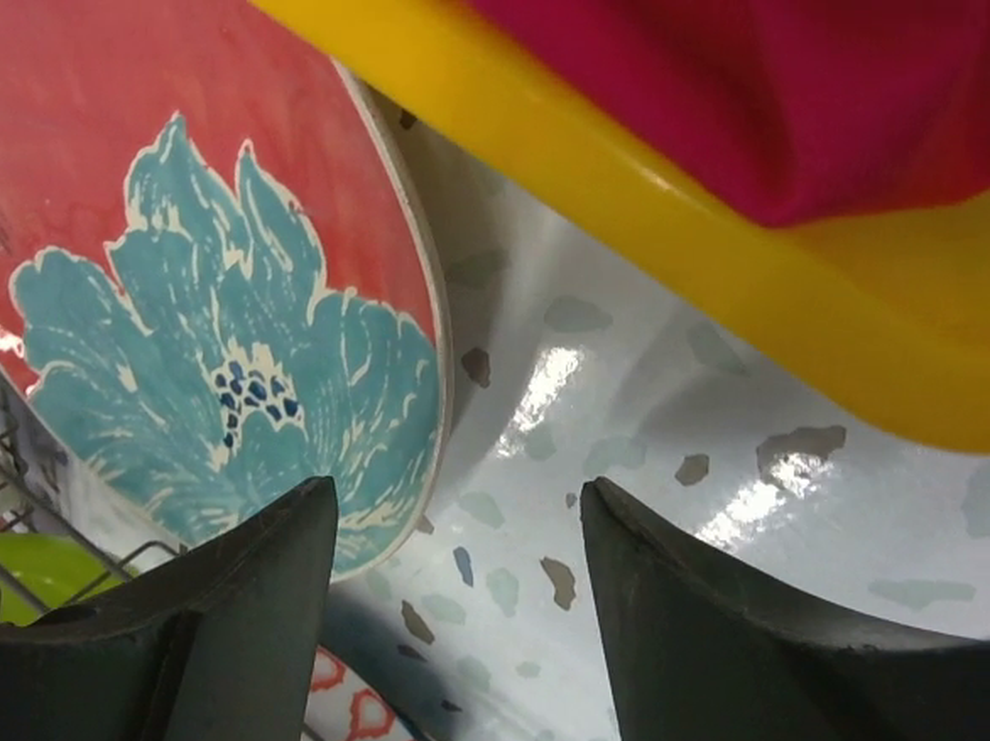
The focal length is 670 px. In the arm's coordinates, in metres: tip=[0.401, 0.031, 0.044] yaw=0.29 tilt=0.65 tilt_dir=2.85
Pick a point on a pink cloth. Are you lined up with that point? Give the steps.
Pink cloth: pixel (808, 108)
Where the gripper would land if lowered straight down: (526, 429)
Gap right in the image ≈ 0.058 m
Gap up in the image ≈ 0.085 m
Image right, in the arm's axes = (cos(yaw), sin(yaw)) = (cos(0.29), sin(0.29)) = (0.958, 0.286)
Image up, in the arm's axes = (-sin(yaw), cos(yaw)) = (-0.286, 0.958)
Move = gap right × image right + gap up × image up = 0.058 × (0.958, 0.286) + 0.085 × (-0.286, 0.958) = (0.031, 0.098) m
Goal = tip + move = (0.401, 0.031) + (0.031, 0.098) = (0.432, 0.129) m
Distance to move = √(0.031² + 0.098²) = 0.103 m
Lined up (within 0.02 m)? 0.103 ≥ 0.02, so no
